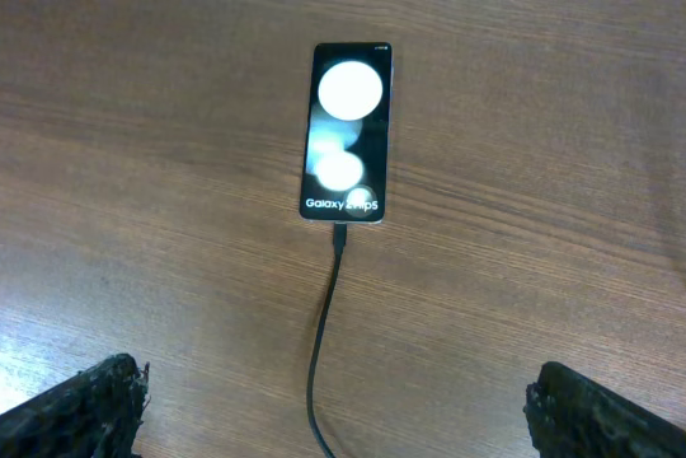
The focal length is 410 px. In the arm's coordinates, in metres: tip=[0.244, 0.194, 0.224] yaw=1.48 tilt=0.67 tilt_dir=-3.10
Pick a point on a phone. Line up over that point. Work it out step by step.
Phone: at (342, 196)
Spot straight below the gripper: (372, 342)
Gap right in the picture: about -0.025 m
Gap up in the picture: about 0.117 m
Picture right, in the arm's axes = (cos(yaw), sin(yaw)) = (cos(1.48), sin(1.48)) = (0.091, 0.996)
Picture up, in the arm's axes = (-sin(yaw), cos(yaw)) = (-0.996, 0.091)
Move = gap right * picture right + gap up * picture up = -0.025 * (0.091, 0.996) + 0.117 * (-0.996, 0.091) = (-0.119, -0.014) m
New position = tip + move = (0.244, 0.194) + (-0.119, -0.014) = (0.125, 0.180) m
Distance to move = sqrt((-0.119)^2 + (-0.014)^2) = 0.120 m
Lined up before the move (within 0.02 m)? 0.120 >= 0.02, so no
